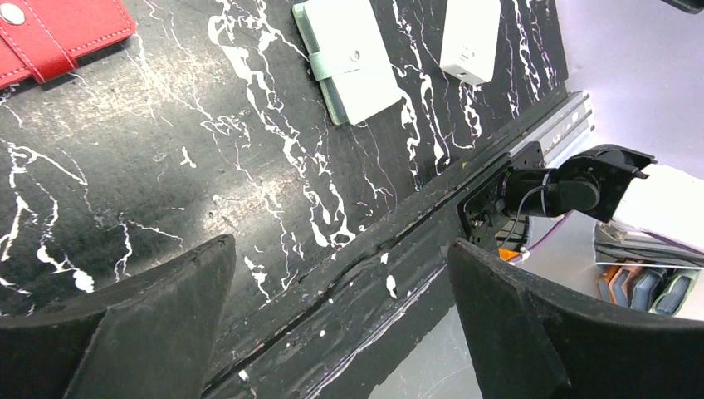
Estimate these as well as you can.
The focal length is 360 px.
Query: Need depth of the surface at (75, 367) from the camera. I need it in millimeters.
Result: 63 mm
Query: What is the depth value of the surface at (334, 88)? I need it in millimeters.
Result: 304 mm
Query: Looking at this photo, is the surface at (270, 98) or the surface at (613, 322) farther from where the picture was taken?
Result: The surface at (270, 98)
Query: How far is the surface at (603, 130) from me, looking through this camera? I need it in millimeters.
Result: 628 mm
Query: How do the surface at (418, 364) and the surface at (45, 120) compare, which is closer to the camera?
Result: The surface at (45, 120)
